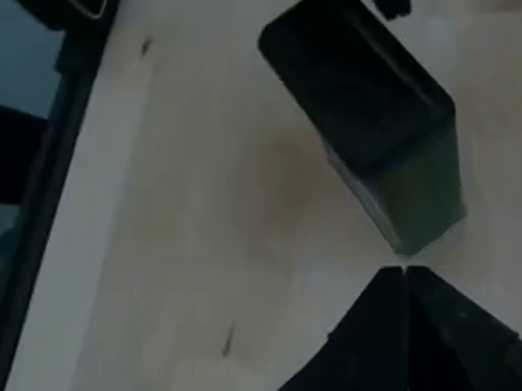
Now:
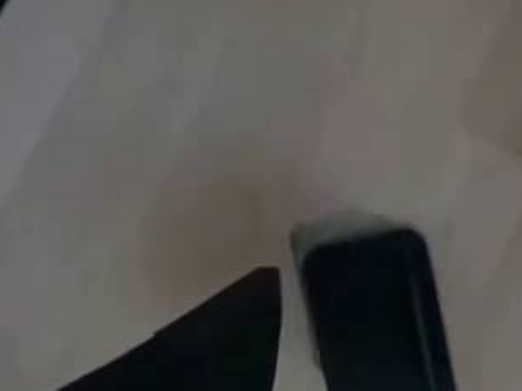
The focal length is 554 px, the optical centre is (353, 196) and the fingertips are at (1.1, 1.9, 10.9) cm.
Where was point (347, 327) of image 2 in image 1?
[310, 69]
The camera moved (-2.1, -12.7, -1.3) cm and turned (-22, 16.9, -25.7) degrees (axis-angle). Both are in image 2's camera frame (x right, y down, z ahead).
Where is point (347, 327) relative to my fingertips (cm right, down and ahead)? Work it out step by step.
Match in image 1: (310, 69)
Lens distortion: small
With the camera's turn undone = (310, 69) rotated by (22, -16.9, 25.7) degrees = (248, -251)
Parallax in y = -251 - 327 = -578 px
Pixels from centre = -251 - 196 = -447 px
Depth = (focal length * move down - pixels from centre * move ahead) / parallax = (554 * (-12.7) - (-447) * (-1.3)) / (-578) = (-7035.8 - 581.1) / (-578) = -7616.9 / (-578) = 13.2 cm
Right of the camera = (x - centre x) * depth / focal length = (347 - 353) * 13.2 / 554 = -0.1 cm
Down from the camera = (y - centre y) * depth / focal length = (327 - 196) * 13.2 / 554 = 3.1 cm
From the fingertips = (right, down, depth) - fingertips = (-0.1, 3.1, 13.2) - (1.1, 1.9, 10.9) = (-1.2, 1.2, 2.3) cm
Is that point where the fingertips would close? no
